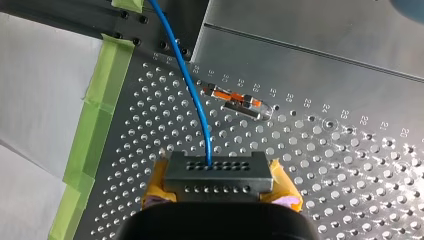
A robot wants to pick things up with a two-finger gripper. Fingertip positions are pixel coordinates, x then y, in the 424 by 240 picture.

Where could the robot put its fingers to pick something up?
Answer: [[235, 121], [246, 82]]

